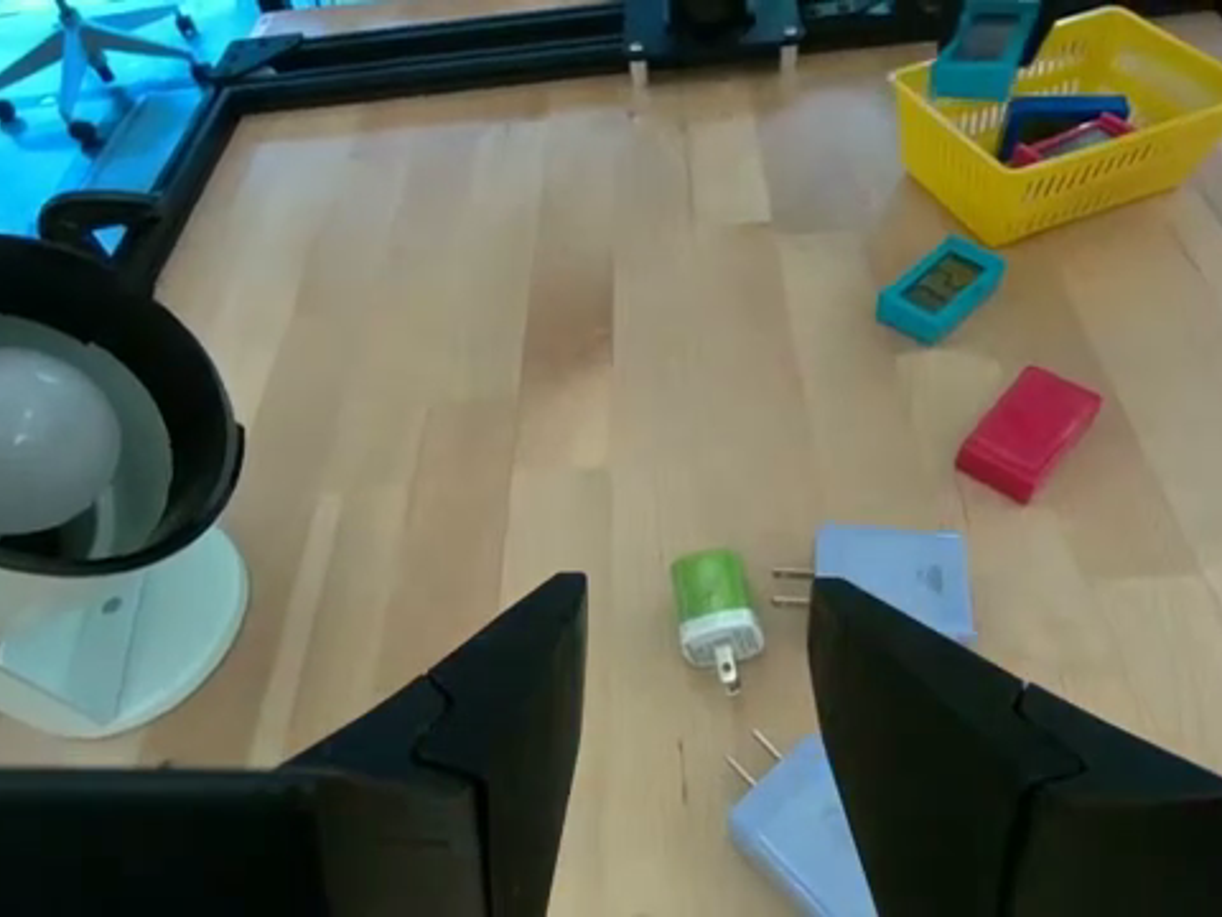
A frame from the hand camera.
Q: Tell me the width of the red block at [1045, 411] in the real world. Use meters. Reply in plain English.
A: Approximately 0.03 meters.
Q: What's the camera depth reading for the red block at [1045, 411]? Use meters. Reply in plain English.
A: That's 0.36 meters.
